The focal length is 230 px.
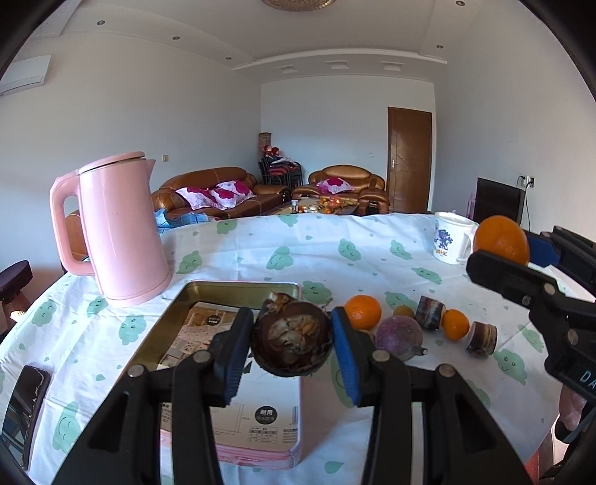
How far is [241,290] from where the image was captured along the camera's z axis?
0.278 metres

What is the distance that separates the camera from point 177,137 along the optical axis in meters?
2.465

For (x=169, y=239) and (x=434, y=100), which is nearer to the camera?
(x=169, y=239)

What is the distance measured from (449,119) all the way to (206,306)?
13.273ft

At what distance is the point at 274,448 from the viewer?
126mm

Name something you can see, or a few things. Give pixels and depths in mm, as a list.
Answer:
- pink kettle (123, 228): 263 mm
- open gold tin (238, 289): 277 mm
- smaller orange (455, 325): 208 mm
- white mug (449, 239): 390 mm
- counter (242, 246): 435 mm
- purple passion fruit (399, 338): 185 mm

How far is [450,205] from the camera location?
9.229 ft

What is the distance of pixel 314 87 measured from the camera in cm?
358.8

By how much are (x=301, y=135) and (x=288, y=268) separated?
437.6 centimetres

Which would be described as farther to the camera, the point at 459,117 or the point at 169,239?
the point at 459,117

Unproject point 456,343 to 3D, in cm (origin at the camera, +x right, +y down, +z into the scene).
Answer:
(20.2, 10.8, 21.1)

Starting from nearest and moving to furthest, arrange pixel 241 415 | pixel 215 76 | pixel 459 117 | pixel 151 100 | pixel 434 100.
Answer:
pixel 241 415 < pixel 151 100 < pixel 459 117 < pixel 215 76 < pixel 434 100

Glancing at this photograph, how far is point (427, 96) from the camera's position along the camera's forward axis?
9.623 ft

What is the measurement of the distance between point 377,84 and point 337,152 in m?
1.666

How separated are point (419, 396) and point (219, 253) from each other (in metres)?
0.410

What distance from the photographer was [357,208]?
94.17 inches

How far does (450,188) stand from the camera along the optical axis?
278.2 cm

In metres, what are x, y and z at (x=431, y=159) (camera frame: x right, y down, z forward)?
(2.628, -1.802, 3.431)
